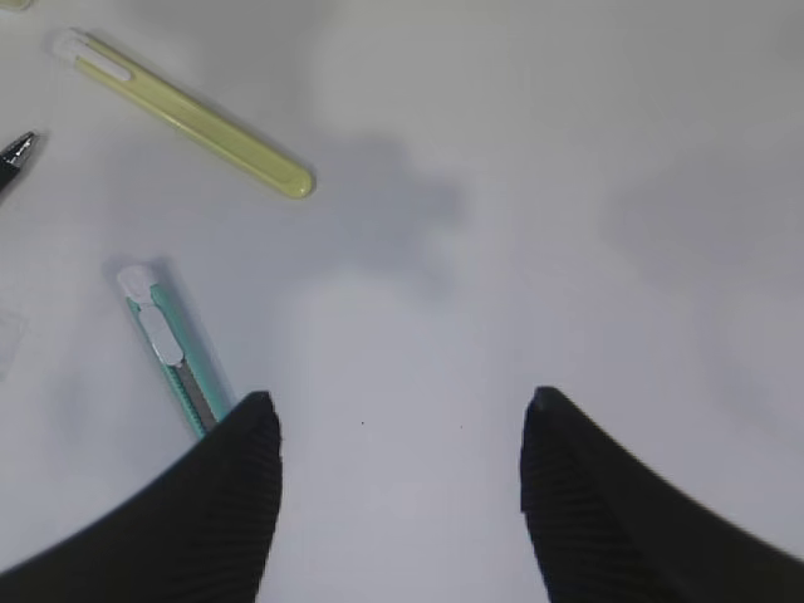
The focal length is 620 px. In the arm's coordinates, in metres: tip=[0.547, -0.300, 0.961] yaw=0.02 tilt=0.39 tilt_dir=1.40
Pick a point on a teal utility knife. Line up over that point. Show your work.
Teal utility knife: pixel (157, 317)
Where the gripper would land: (363, 314)
Offset right in the image: about -0.091 m
Offset up in the image: about 0.002 m
Image right, in the arm's axes = (cos(yaw), sin(yaw)) = (cos(0.02), sin(0.02)) = (1.000, 0.020)
Image up, in the arm's axes = (-sin(yaw), cos(yaw)) = (-0.020, 1.000)
Move = offset right * image right + offset up * image up = -0.091 * (1.000, 0.020) + 0.002 * (-0.020, 1.000) = (-0.091, 0.000) m
New position = tip + move = (0.547, -0.300) + (-0.091, 0.000) = (0.456, -0.300) m
Distance to move = sqrt((-0.091)^2 + 0.000^2) = 0.091 m
Lined up already (within 0.02 m)? 0.091 >= 0.02, so no
